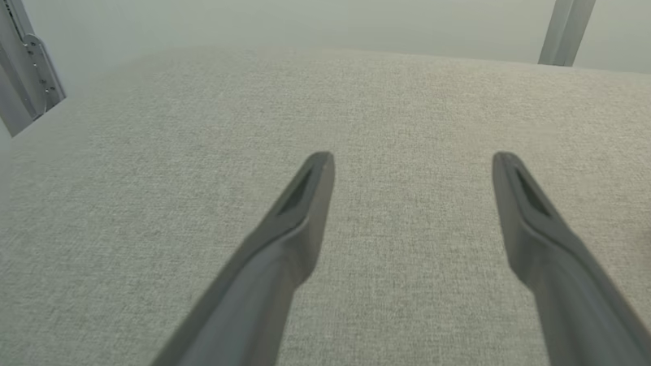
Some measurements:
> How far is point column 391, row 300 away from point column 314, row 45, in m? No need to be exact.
roughly 0.63 m
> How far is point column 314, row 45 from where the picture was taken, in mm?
roughly 740 mm
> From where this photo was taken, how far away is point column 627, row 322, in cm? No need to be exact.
roughly 6 cm
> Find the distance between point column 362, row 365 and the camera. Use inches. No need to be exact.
roughly 7 in
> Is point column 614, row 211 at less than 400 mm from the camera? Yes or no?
yes
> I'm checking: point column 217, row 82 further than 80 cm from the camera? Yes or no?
no
